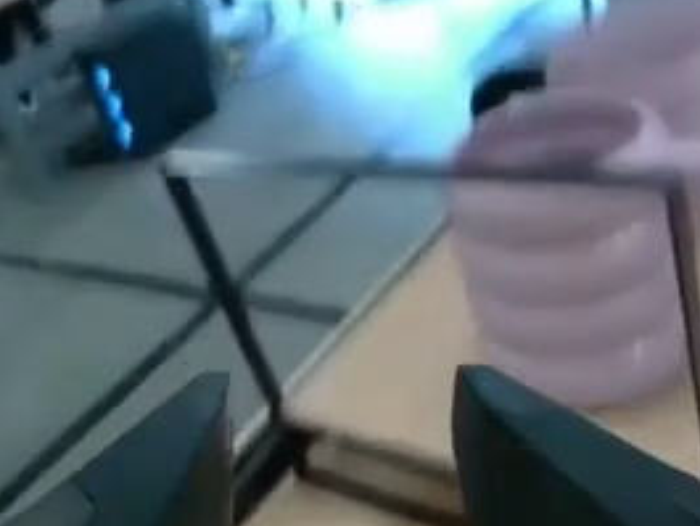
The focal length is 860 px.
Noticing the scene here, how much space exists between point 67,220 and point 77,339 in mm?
963

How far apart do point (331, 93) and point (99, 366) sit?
5.091 feet

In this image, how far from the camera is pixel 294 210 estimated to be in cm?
270.5

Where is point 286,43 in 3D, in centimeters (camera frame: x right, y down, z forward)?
(-31.6, -105.7, 411.4)

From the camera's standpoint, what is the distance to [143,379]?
212.2 centimetres

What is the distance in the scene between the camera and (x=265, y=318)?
221.3cm

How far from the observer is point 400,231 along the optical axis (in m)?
2.407

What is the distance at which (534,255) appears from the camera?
1.051 feet

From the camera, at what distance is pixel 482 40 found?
3344 millimetres

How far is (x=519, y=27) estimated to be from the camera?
337.8 centimetres

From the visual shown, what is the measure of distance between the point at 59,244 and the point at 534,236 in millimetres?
2946

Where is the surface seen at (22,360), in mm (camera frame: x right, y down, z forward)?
(-944, 282, 2376)

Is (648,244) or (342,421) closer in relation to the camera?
(648,244)

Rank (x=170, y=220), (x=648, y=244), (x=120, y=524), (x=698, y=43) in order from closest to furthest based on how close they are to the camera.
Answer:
(x=120, y=524) < (x=648, y=244) < (x=698, y=43) < (x=170, y=220)

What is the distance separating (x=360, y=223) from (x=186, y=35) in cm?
135.9

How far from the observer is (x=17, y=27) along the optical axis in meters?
3.270

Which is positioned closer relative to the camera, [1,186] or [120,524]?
[120,524]

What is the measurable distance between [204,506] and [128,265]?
2724mm

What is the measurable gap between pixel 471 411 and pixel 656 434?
0.865ft

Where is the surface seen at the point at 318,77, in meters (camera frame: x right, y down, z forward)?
(-0.140, -0.761, 3.529)

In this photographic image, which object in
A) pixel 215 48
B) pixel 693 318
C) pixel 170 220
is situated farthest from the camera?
pixel 215 48

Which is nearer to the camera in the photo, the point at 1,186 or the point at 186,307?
the point at 186,307

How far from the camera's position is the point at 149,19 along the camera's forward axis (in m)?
3.278
